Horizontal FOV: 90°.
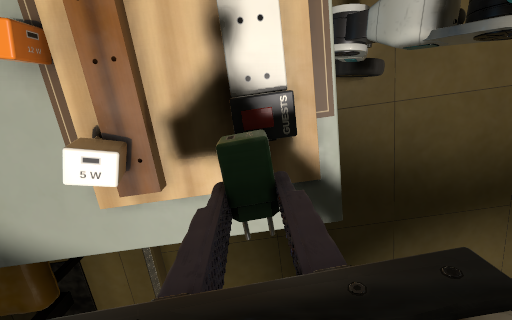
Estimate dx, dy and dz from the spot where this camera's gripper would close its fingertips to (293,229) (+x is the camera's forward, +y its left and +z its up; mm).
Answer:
(-89, -20, -7)

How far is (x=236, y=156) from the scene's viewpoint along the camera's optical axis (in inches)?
6.78

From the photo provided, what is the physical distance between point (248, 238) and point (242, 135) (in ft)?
0.257

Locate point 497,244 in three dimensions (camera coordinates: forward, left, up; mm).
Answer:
(1369, -1286, -450)

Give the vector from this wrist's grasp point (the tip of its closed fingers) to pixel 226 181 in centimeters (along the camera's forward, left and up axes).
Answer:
(-3.0, 1.8, 1.0)

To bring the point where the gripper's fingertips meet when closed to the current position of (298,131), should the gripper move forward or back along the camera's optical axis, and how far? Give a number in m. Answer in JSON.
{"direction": "forward", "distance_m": 0.099}

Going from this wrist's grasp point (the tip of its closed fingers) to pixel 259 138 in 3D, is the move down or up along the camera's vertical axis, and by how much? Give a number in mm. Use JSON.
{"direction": "up", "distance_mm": 39}

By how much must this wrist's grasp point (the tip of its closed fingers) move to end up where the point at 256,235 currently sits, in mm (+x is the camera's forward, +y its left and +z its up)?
(1099, -5, -359)

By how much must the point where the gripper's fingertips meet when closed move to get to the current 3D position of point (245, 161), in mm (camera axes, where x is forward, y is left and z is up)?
(-33, 5, 23)

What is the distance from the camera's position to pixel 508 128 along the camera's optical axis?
1209 millimetres

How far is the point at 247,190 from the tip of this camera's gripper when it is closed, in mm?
28

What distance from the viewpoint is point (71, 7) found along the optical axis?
0.806ft

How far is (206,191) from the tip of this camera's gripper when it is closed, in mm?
130

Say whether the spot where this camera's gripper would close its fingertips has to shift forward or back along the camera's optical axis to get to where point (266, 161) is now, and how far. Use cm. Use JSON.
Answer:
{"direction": "back", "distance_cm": 3.3}

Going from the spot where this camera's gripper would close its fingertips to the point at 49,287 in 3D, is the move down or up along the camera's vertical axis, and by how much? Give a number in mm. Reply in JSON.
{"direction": "down", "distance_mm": 345}

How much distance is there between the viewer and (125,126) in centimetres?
27.6

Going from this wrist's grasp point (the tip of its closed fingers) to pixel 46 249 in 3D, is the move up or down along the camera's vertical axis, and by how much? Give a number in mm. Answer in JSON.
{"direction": "down", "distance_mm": 96}

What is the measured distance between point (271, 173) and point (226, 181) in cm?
3.1

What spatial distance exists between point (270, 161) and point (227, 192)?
0.037m

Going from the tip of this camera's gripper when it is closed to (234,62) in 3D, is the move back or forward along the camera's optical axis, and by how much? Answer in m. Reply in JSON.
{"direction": "forward", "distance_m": 0.043}
